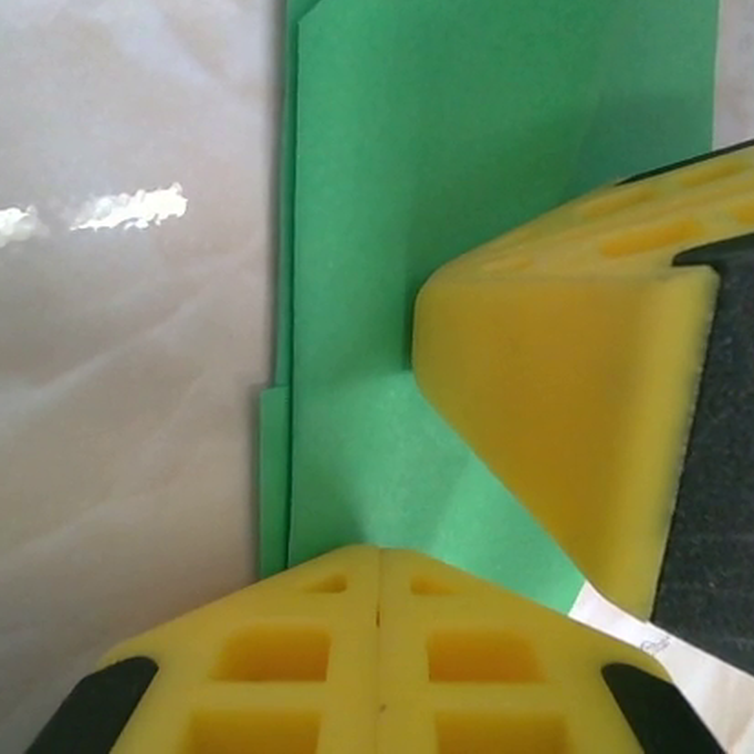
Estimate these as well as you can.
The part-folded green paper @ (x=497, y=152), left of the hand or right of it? right
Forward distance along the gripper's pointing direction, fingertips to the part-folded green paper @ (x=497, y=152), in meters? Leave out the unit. 0.030
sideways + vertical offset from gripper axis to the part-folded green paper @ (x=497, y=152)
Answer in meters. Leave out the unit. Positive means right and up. [0.016, 0.049]
